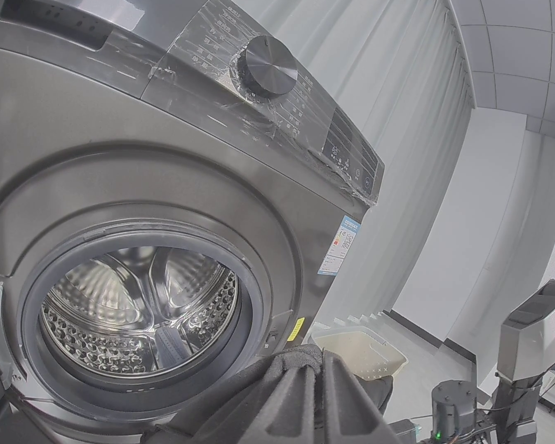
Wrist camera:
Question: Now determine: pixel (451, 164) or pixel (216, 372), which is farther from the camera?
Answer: Pixel (451, 164).

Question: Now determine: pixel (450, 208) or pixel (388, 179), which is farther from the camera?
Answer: Pixel (450, 208).

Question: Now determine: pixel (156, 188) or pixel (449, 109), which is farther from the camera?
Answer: Pixel (449, 109).

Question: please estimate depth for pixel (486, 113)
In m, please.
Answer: 1.77 meters.

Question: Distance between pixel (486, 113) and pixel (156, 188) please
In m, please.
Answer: 3.43 meters.

